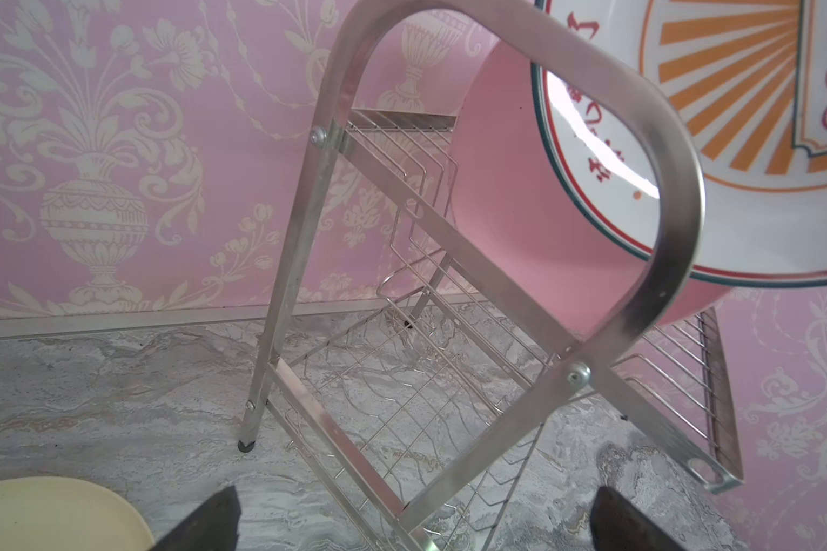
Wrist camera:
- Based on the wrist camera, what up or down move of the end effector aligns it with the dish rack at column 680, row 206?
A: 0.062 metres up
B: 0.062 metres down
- A: 0.062 metres up
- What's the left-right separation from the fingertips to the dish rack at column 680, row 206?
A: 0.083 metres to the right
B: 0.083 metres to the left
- A: 0.083 metres to the right
